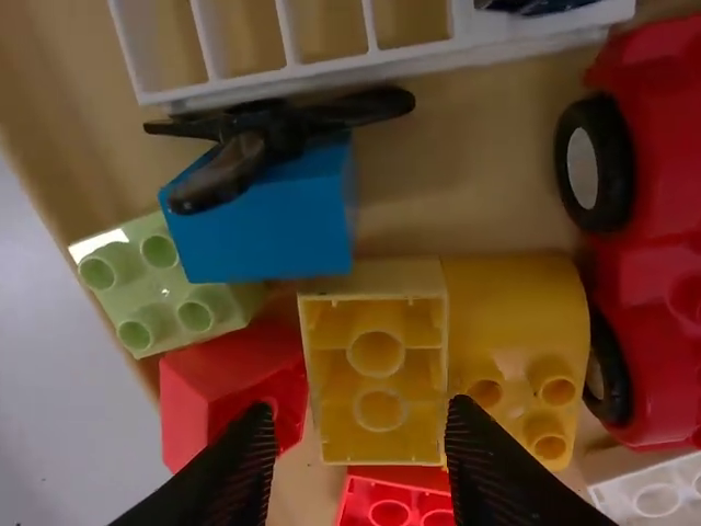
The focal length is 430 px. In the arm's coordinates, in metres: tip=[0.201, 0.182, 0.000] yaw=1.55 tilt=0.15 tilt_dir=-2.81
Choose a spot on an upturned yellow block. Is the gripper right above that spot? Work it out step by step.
Upturned yellow block: pixel (378, 382)
Where the gripper would land: (363, 402)
Error right in the picture ≈ 0.003 m
Error up in the picture ≈ 0.004 m
Picture right, in the arm's axes = (cos(yaw), sin(yaw)) = (cos(1.55), sin(1.55)) = (0.021, 1.000)
Picture up, in the arm's axes = (-sin(yaw), cos(yaw)) = (-1.000, 0.021)
Move = error right × picture right + error up × picture up = 0.003 × (0.021, 1.000) + 0.004 × (-1.000, 0.021) = (-0.004, 0.003) m
Goal = tip + move = (0.201, 0.182) + (-0.004, 0.003) = (0.197, 0.185) m
Length of the move = √((-0.004)² + 0.003²) = 0.005 m
Lined up (within 0.02 m)? 0.005 < 0.02, so yes
